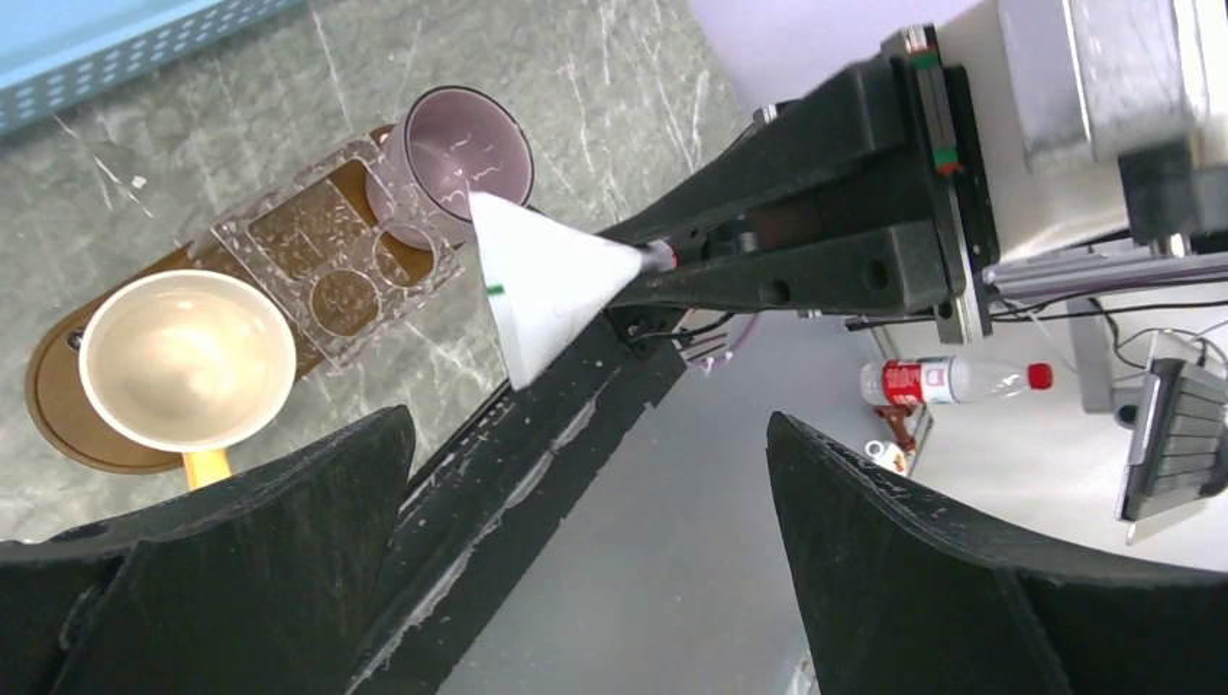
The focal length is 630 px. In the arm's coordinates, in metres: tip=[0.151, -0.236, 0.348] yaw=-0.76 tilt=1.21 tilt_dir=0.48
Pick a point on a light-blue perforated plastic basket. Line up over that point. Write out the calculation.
Light-blue perforated plastic basket: pixel (74, 71)
Going straight down, the gripper lands at: (262, 452)
Error right in the picture ≈ -0.118 m
Error up in the picture ≈ 0.184 m
Picture right, in the arm's axes = (cos(yaw), sin(yaw)) = (cos(-0.76), sin(-0.76)) = (0.725, -0.689)
Picture up, in the arm's axes = (-sin(yaw), cos(yaw)) = (0.689, 0.725)
Move = error right × picture right + error up × picture up = -0.118 × (0.725, -0.689) + 0.184 × (0.689, 0.725) = (0.041, 0.215) m
New position = tip + move = (0.151, -0.236) + (0.041, 0.215) = (0.192, -0.021) m
Length of the move = √(0.041² + 0.215²) = 0.219 m
Lined up before moving (within 0.02 m)? 0.219 ≥ 0.02, so no
